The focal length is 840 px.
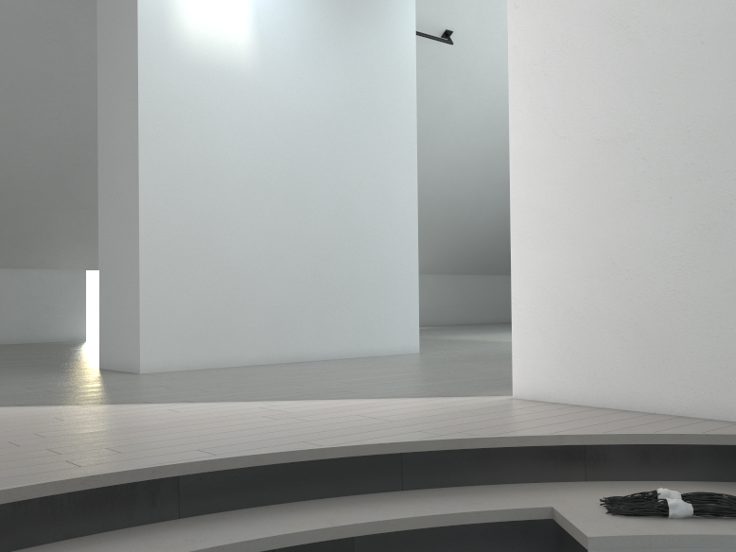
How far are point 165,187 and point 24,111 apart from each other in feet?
10.7

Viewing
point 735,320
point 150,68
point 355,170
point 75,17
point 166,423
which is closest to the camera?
point 735,320

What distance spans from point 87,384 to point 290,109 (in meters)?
2.75

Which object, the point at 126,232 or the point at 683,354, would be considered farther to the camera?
the point at 126,232

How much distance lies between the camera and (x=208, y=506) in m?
2.70

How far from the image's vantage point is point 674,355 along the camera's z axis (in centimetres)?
347

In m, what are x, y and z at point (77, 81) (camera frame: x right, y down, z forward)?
(-2.86, -1.91, 8.44)

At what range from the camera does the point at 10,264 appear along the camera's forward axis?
10245 millimetres

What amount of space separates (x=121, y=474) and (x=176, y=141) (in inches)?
156

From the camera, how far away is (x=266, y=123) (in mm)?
6617

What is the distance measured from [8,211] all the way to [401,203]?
15.5ft

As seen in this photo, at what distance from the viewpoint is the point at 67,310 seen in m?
10.7

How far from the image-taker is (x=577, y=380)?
386cm

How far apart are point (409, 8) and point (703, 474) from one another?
567cm

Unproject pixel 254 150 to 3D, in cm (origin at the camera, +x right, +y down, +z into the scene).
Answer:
(-87, -97, 654)

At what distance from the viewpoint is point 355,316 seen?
7.13m

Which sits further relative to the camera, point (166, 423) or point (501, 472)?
point (166, 423)

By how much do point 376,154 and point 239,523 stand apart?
511 cm

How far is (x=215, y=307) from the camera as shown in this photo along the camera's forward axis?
6.29m

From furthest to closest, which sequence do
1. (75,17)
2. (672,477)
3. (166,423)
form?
(75,17), (166,423), (672,477)

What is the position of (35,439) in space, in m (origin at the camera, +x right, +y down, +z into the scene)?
(-1.23, 0.61, 3.18)

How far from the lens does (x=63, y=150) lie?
9112 millimetres

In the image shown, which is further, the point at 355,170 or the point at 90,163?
the point at 90,163
